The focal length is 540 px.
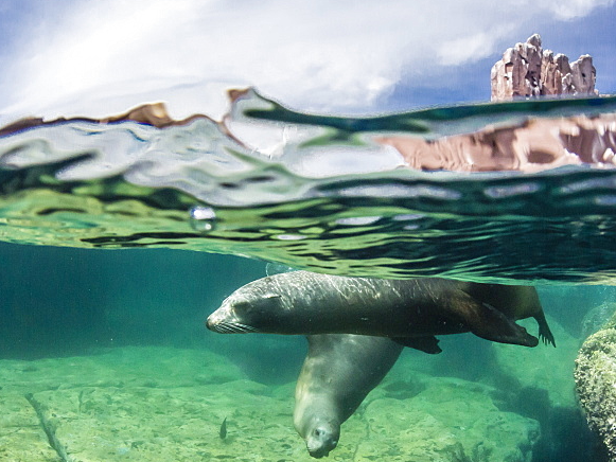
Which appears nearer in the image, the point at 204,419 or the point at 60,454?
the point at 60,454

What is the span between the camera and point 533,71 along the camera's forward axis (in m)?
8.25

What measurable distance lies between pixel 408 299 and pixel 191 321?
85.1 feet

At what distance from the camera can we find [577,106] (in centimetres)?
389

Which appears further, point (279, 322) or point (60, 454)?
point (60, 454)

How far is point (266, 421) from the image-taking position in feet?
40.1

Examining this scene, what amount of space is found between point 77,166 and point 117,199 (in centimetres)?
62

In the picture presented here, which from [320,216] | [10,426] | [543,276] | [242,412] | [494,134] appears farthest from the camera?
[242,412]

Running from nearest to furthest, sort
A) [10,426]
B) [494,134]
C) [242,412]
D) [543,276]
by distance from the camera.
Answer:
1. [494,134]
2. [543,276]
3. [10,426]
4. [242,412]

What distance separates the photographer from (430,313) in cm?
455

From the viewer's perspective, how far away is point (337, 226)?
5.75 meters

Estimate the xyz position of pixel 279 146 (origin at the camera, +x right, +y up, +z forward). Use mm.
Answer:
(-225, 662, 4320)

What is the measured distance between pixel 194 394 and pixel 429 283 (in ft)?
36.6

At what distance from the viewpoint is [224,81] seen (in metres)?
3.82

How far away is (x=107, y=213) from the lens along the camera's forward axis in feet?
18.0

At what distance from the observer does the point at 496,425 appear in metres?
11.8

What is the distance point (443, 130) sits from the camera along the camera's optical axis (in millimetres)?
4118

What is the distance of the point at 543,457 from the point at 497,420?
1.22m

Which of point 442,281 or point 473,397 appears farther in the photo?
point 473,397

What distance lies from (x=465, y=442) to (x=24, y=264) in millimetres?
17948

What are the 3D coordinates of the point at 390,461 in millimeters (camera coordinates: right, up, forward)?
(1475, -4113, 9332)

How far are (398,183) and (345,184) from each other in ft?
1.52

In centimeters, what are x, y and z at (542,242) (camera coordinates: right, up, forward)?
(277, -14, 631)
